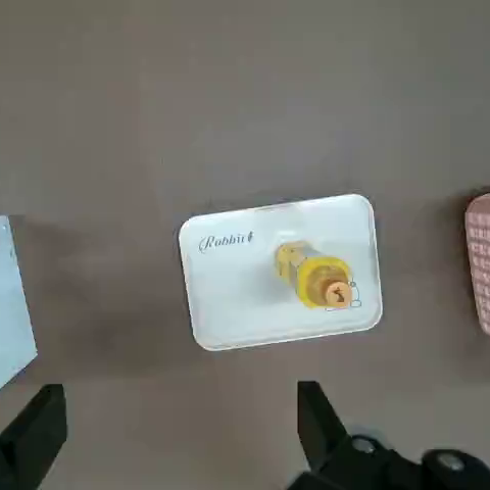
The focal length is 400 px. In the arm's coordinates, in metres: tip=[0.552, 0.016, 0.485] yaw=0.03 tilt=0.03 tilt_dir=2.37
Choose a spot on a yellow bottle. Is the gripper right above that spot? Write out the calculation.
Yellow bottle: pixel (320, 278)
Where the gripper would land: (207, 252)
Error right in the picture ≈ 0.130 m
Error up in the picture ≈ -0.011 m
Picture right, in the arm's axes = (cos(yaw), sin(yaw)) = (cos(0.03), sin(0.03)) = (1.000, 0.030)
Picture up, in the arm's axes = (-sin(yaw), cos(yaw)) = (-0.030, 1.000)
Move = error right × picture right + error up × picture up = 0.130 × (1.000, 0.030) + (-0.011) × (-0.030, 1.000) = (0.130, -0.007) m
Target = tip + move = (0.552, 0.016) + (0.130, -0.007) = (0.682, 0.009) m
Distance to move = √(0.130² + (-0.007)²) = 0.130 m
Lined up (within 0.02 m)? 0.130 ≥ 0.02, so no
